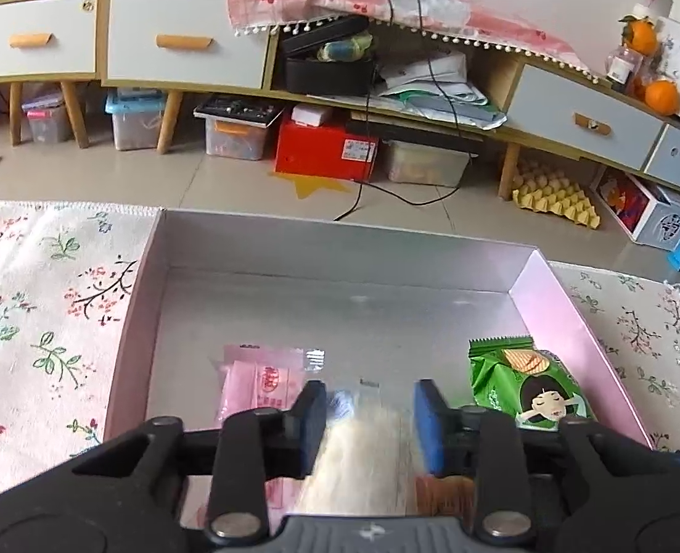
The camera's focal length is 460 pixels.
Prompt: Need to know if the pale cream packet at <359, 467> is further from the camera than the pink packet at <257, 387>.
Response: no

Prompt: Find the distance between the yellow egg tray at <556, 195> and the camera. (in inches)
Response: approximately 47.1 in

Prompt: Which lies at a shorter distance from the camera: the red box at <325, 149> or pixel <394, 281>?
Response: pixel <394, 281>

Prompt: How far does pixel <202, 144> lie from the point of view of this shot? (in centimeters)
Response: approximately 109.4 cm

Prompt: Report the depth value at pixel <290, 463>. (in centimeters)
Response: approximately 9.8 cm

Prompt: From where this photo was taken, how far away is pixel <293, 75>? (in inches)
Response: approximately 35.6 in

